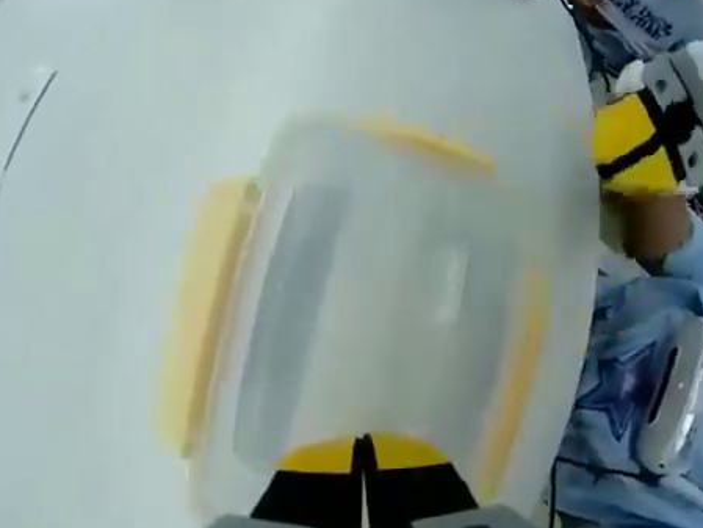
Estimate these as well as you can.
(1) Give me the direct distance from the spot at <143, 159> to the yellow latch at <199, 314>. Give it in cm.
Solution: 16
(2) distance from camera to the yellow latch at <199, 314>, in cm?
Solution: 11
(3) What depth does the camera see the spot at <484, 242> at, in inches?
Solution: 9
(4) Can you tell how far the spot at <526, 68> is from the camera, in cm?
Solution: 25
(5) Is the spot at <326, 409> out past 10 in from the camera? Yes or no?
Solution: No
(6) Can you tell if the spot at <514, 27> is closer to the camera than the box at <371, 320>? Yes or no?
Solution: No
